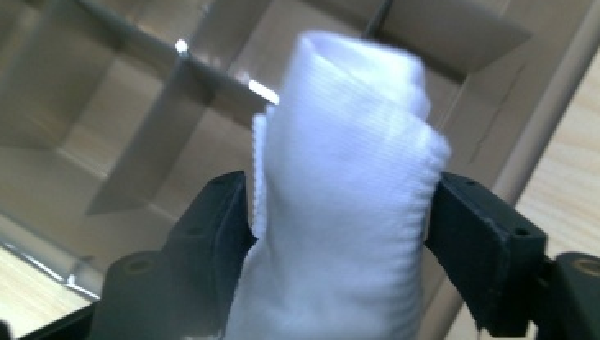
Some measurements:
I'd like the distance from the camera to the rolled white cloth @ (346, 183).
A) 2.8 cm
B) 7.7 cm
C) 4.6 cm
B

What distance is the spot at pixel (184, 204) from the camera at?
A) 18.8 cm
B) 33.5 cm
A

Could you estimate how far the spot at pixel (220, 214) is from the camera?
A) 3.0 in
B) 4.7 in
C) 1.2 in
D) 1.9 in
A

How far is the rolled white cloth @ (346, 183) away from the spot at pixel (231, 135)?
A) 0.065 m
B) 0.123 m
B

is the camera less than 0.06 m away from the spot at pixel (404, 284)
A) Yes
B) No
B

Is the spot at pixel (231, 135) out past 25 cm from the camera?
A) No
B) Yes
A

